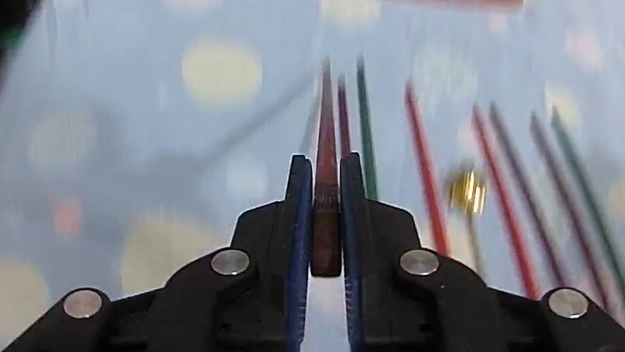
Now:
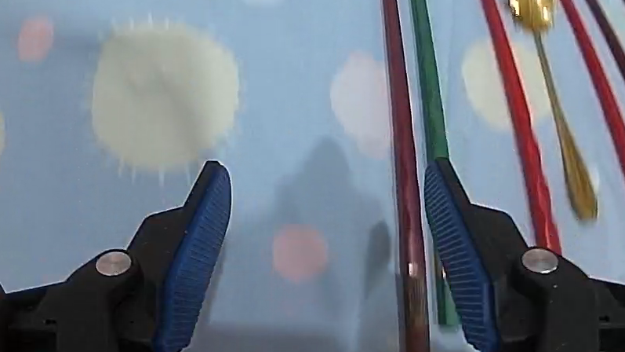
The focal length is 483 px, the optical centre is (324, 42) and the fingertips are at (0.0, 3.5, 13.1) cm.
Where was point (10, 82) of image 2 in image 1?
[49, 250]
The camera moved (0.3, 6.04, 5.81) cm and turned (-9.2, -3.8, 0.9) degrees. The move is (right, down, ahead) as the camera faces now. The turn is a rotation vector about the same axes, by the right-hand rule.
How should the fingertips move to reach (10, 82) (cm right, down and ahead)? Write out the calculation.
In image 1: (49, 250)
Lens distortion: too large to triangulate
Depth ≈ 17.4 cm
Right of the camera ≈ -13.4 cm
Down from the camera ≈ 1.7 cm
From the fingertips = (right, down, depth) − fingertips = (-13.4, 1.7, 17.4) − (0.0, 3.5, 13.1) = (-13.4, -1.8, 4.3) cm
Between the fingers? no
